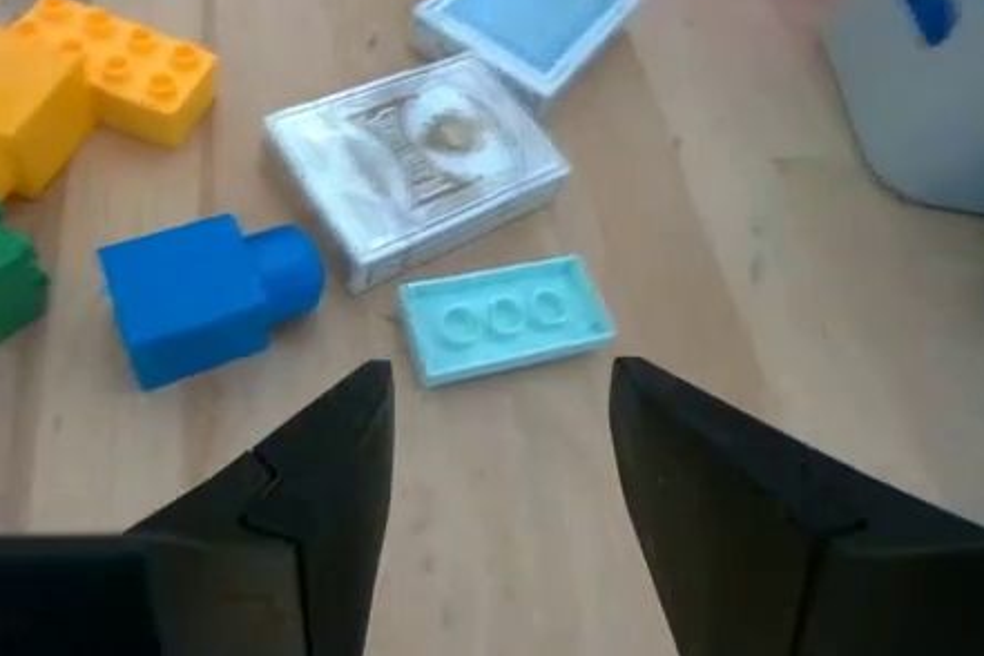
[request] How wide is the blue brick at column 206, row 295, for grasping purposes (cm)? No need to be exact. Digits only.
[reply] 4
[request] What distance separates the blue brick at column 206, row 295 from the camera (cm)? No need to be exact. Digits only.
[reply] 19
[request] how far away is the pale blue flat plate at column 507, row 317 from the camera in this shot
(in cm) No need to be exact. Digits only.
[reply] 23
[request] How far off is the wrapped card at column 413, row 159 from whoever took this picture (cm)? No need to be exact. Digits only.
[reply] 25
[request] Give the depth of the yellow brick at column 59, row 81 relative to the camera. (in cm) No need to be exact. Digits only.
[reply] 22
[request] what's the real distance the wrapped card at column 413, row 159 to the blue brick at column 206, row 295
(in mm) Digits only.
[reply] 88
